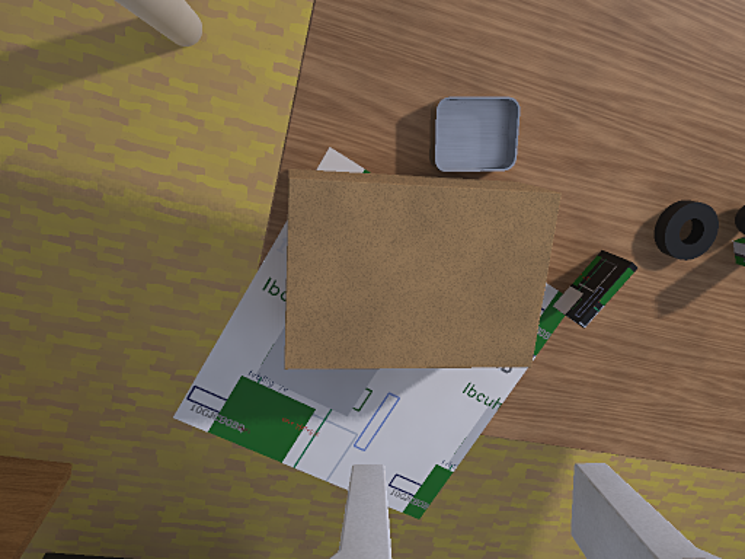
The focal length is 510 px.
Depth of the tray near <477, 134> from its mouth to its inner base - 2.0 cm
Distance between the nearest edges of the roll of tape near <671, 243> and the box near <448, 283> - 18.4 cm
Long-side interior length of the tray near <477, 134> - 8.5 cm
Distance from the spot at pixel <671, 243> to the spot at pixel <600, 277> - 10.3 cm
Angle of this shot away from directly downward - 19°
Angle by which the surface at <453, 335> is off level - 0°
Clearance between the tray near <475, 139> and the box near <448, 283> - 0.8 cm
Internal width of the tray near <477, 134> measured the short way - 7.0 cm
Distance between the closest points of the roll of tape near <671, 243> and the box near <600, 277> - 6.2 cm
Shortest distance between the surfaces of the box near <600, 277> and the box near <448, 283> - 6.8 cm
